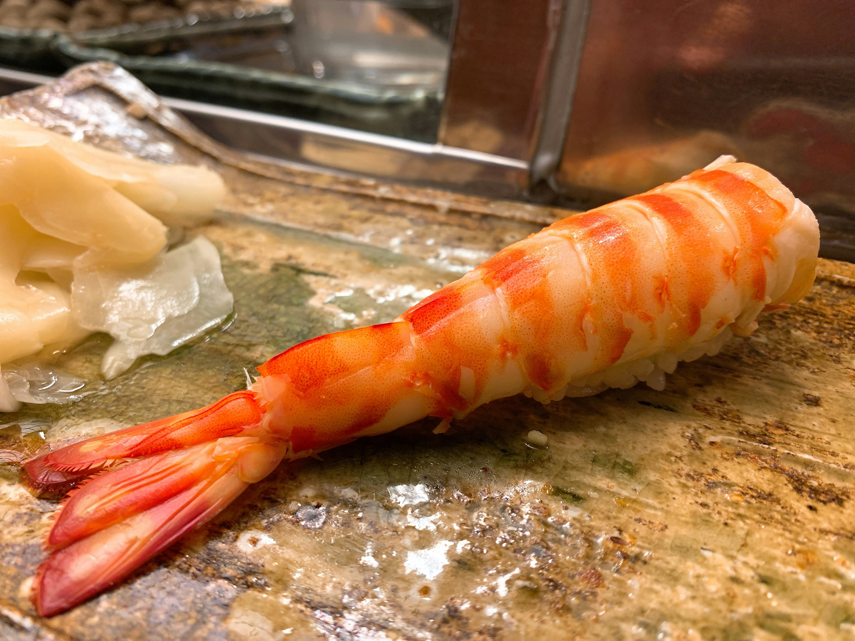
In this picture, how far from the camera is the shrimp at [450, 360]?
79 millimeters
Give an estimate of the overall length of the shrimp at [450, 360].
99 millimeters
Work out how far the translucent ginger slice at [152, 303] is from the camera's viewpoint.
102 millimeters
